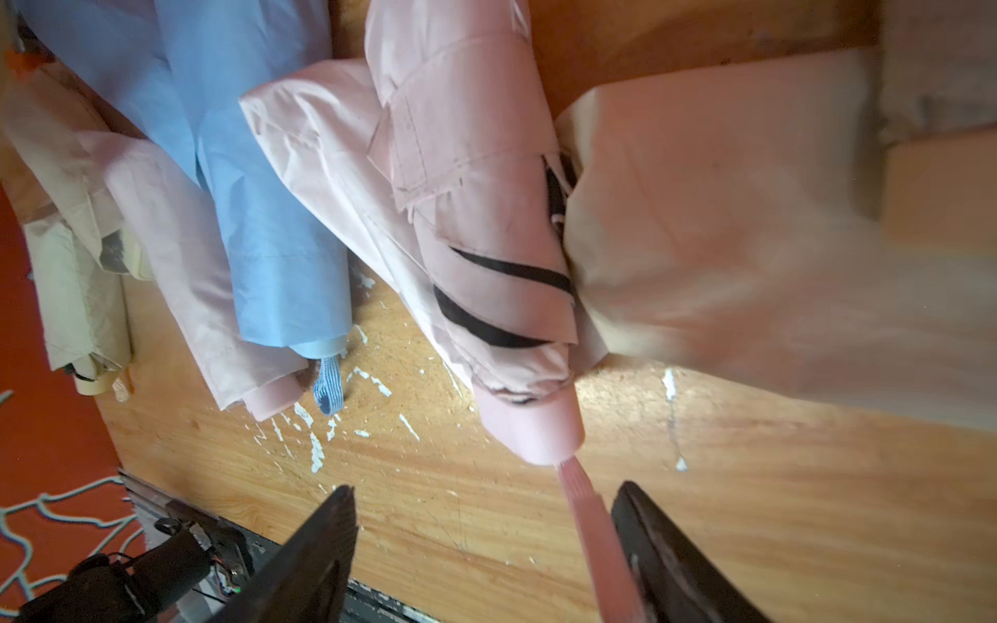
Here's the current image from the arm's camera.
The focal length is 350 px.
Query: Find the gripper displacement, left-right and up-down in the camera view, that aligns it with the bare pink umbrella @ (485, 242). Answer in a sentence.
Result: Slide 0.2 centimetres left and 5.7 centimetres up.
